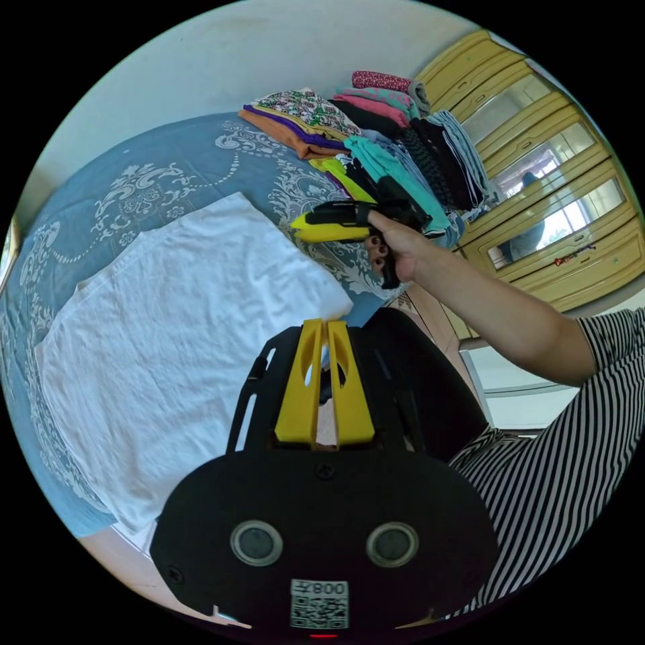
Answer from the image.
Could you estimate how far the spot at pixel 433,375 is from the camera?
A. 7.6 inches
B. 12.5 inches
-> B.
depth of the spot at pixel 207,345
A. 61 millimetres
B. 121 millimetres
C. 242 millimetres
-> C.
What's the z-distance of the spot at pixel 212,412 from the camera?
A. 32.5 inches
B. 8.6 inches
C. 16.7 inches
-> B.
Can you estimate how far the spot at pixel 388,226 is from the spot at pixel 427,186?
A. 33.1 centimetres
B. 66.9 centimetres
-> B.
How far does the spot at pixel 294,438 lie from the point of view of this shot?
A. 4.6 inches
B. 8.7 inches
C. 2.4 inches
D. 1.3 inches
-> C.
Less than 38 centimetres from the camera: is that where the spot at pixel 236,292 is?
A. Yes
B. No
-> A.
